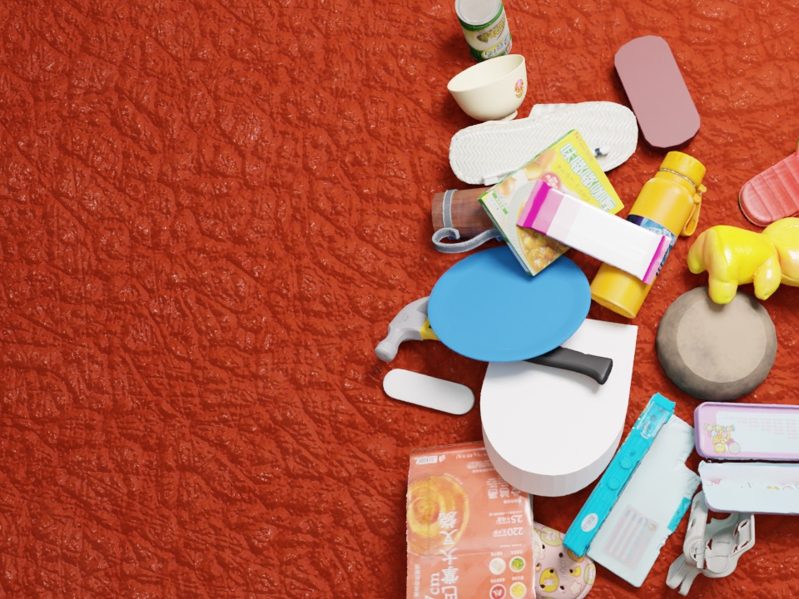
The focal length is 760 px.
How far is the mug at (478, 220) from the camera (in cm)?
108.8
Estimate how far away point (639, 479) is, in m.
0.967
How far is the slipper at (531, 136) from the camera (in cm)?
110.1
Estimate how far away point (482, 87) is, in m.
1.083
